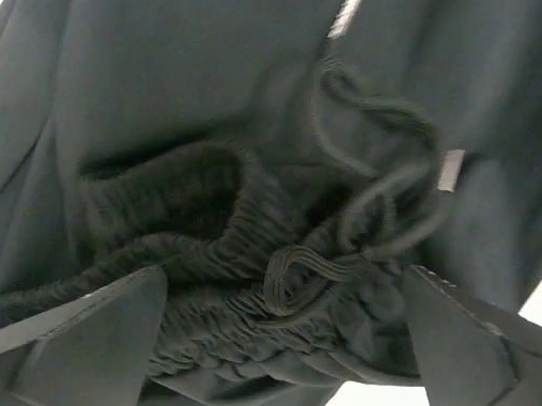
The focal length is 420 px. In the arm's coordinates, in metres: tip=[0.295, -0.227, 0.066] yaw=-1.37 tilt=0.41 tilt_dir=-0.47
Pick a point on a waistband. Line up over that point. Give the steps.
Waistband: at (206, 289)
Spot straight below the gripper: (281, 276)
Gap right in the image ≈ -0.026 m
Gap up in the image ≈ -0.005 m
Image right, in the arm's axes = (cos(yaw), sin(yaw)) = (cos(-1.37), sin(-1.37)) = (0.199, -0.980)
Image up, in the arm's axes = (-sin(yaw), cos(yaw)) = (0.980, 0.199)
Move = gap right * image right + gap up * image up = -0.026 * (0.199, -0.980) + (-0.005) * (0.980, 0.199) = (-0.010, 0.024) m
New position = tip + move = (0.295, -0.227) + (-0.010, 0.024) = (0.285, -0.203) m
Length of the move = sqrt((-0.010)^2 + 0.024^2) = 0.026 m
Lined up before moving (within 0.02 m)? 0.026 >= 0.02, so no
